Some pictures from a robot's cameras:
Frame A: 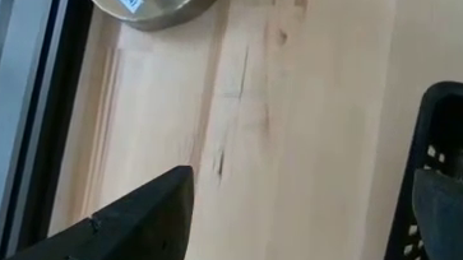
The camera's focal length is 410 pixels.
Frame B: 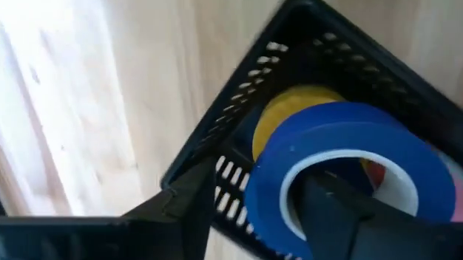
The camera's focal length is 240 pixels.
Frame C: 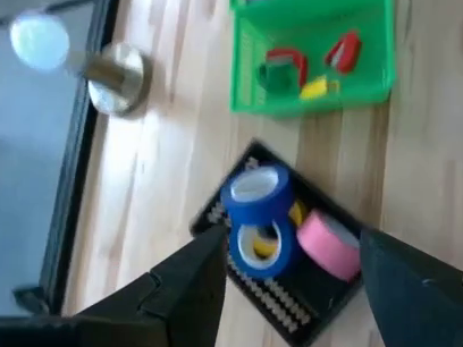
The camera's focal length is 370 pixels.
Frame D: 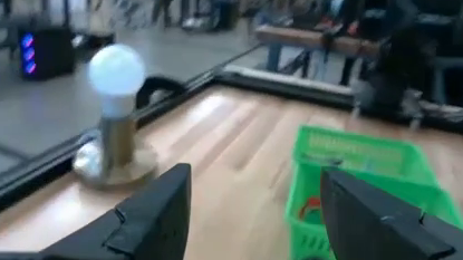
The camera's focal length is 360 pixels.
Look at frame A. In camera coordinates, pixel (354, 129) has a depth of 19.2 cm.
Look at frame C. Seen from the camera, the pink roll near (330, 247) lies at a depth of 28.3 cm.
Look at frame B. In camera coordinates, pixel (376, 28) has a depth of 12.3 cm.
